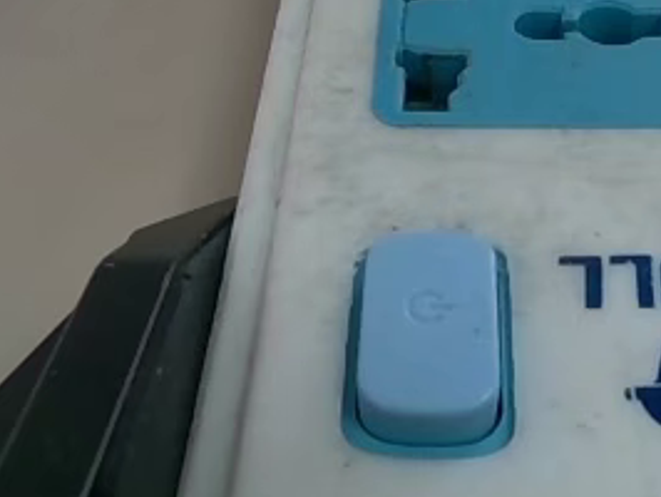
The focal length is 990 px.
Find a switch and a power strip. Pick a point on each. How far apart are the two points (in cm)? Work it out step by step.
Switch: at (436, 311), depth ≈ 7.4 cm
Power strip: at (562, 428), depth ≈ 7.1 cm
Offset in the image plane ≈ 1.2 cm
Depth offset = 7.4 - 7.1 = 0.3 cm
Distance = √(offset in the image plane² + depth offset²) = √(1.2² + 0.3²) = 1.2 cm
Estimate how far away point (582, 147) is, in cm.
9.2
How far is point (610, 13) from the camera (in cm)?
10.9
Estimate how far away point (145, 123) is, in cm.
13.6
